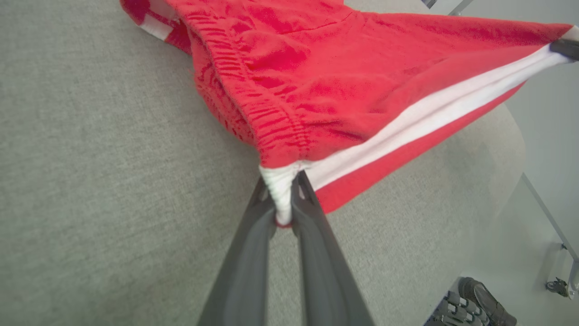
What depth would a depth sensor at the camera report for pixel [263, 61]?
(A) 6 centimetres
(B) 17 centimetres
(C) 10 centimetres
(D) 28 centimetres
(B)
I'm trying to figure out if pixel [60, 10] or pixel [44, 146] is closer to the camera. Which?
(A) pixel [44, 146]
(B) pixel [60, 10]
(A)
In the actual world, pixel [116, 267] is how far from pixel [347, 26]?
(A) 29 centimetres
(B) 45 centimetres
(A)
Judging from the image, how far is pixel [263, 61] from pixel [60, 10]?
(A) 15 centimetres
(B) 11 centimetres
(A)
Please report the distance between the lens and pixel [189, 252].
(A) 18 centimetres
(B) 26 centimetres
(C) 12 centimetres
(C)
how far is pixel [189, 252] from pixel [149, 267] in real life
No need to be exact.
2 centimetres.
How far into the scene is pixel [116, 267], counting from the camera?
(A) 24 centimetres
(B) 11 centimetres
(B)
